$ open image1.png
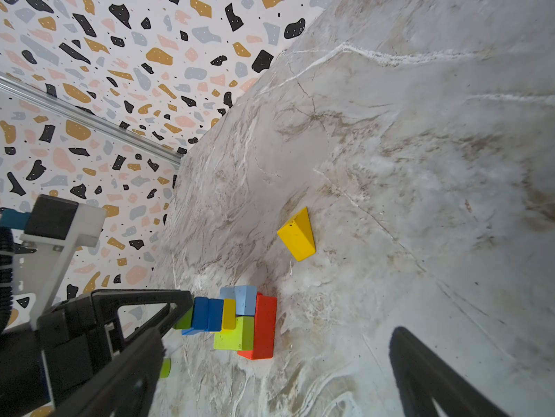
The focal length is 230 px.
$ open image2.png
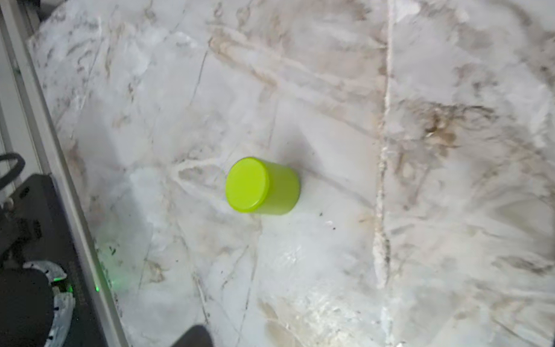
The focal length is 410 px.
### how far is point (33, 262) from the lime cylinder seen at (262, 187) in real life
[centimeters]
roughly 20.3 cm

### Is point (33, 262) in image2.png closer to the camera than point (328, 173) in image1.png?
no

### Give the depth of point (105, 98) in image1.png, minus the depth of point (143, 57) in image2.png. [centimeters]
30.4 cm

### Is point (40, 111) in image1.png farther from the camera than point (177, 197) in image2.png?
yes

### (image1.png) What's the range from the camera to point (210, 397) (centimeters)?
roughly 32.5 cm

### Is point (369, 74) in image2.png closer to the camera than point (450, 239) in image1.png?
no

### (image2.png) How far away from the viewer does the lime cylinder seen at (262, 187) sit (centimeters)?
roughly 24.1 cm

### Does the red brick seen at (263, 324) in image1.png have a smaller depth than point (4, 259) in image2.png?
yes

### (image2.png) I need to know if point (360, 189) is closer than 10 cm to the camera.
no

